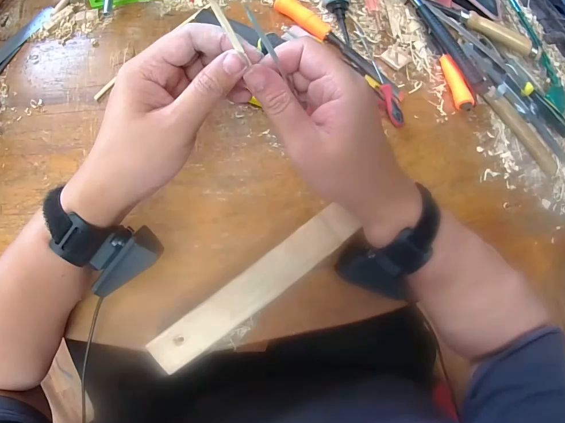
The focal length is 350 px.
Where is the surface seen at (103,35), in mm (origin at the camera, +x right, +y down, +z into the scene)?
(-224, -230, 371)

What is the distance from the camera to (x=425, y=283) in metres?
0.29

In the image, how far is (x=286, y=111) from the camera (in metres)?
0.23

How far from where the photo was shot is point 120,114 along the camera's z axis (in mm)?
208

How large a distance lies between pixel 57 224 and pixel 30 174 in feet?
0.54

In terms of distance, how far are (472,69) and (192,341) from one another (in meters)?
0.45

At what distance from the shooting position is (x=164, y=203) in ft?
1.09

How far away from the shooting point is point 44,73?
0.35 metres

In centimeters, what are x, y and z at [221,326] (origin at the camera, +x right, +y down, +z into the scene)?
(-5.0, 9.7, 28.3)

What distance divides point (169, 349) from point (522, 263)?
42.2cm

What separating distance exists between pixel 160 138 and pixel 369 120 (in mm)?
142

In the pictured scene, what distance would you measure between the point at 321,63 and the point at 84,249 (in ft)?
0.71

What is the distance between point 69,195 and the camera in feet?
0.71

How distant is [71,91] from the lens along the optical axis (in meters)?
0.35

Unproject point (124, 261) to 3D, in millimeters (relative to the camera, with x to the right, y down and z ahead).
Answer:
(-123, 39, 256)

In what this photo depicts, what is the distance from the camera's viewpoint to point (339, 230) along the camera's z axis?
32.4cm

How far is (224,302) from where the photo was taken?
0.951ft
